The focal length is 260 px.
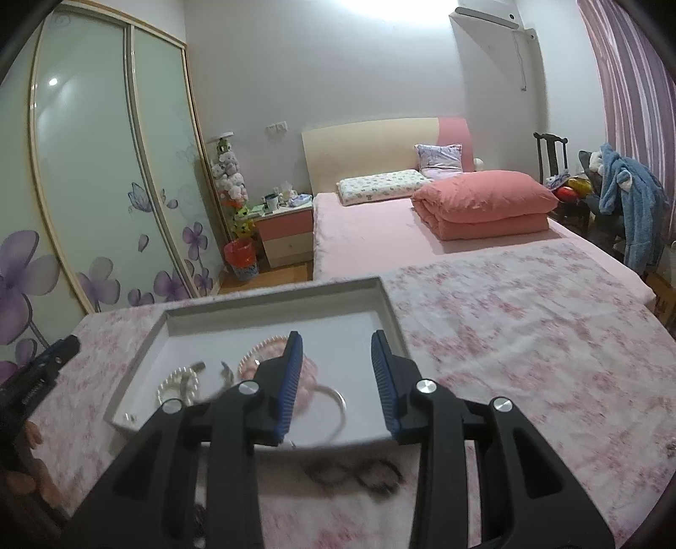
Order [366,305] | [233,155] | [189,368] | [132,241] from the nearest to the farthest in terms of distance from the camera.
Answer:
[189,368] → [366,305] → [132,241] → [233,155]

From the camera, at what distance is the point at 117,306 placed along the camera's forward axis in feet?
2.89

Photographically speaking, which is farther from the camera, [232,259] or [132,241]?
[232,259]

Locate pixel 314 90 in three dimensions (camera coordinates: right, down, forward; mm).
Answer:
(-180, -1510, 1718)

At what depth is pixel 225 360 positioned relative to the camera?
276mm

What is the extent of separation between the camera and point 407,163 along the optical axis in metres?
1.98

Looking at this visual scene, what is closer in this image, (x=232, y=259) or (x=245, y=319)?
(x=245, y=319)

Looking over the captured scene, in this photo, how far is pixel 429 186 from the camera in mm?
1220

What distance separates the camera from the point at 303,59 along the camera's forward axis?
156.6 cm

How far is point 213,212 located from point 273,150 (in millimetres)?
740

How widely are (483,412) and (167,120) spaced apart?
2.12m

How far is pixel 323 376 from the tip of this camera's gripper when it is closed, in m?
0.13

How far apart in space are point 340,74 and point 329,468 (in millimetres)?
2337

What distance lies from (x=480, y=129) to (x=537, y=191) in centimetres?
141.8

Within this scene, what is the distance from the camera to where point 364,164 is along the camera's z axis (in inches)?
78.17

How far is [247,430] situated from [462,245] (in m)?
1.17

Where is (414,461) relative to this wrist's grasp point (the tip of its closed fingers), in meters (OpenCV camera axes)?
(0.057, 0.103, 0.022)

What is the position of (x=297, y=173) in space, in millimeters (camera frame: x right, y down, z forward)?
(-335, -858, 2058)

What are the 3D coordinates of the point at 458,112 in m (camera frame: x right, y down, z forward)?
(1.092, -1.475, 1.814)

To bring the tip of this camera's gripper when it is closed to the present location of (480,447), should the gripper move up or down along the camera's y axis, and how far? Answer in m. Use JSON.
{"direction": "down", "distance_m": 0.020}

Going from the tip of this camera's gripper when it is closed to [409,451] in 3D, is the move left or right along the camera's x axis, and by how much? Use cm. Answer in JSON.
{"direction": "right", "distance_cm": 5.4}

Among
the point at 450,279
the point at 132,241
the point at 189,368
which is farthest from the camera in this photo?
the point at 132,241

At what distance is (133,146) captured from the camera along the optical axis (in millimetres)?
1012

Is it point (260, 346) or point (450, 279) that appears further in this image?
point (450, 279)

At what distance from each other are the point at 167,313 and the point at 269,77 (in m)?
2.15

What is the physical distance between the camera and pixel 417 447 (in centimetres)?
16.1

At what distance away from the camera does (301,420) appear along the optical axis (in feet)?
0.65
